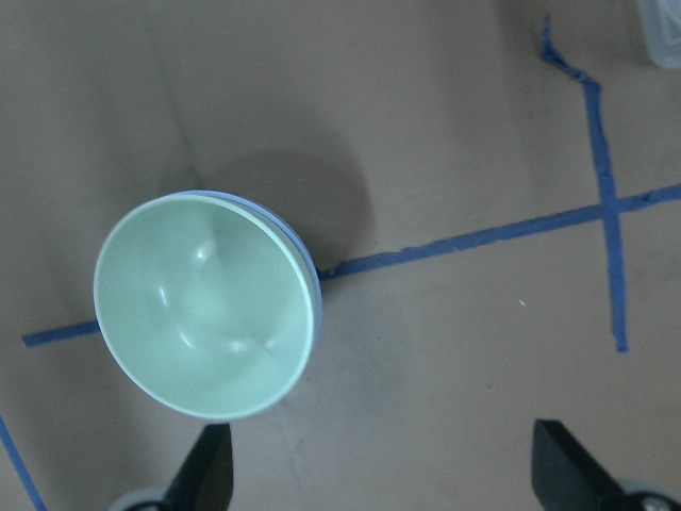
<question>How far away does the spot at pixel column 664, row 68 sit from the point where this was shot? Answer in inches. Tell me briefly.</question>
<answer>11.1 inches or so.</answer>
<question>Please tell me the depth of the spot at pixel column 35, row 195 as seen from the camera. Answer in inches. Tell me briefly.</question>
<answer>Approximately 13.5 inches.</answer>
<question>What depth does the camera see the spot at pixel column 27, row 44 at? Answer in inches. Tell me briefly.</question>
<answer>About 12.4 inches.</answer>
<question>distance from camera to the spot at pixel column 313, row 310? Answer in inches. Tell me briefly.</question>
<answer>Approximately 10.8 inches.</answer>
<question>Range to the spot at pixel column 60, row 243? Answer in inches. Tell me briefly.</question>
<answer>13.8 inches or so.</answer>
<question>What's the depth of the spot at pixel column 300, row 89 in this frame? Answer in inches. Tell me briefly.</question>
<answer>12.0 inches.</answer>
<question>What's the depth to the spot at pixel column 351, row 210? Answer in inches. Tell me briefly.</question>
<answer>12.7 inches.</answer>
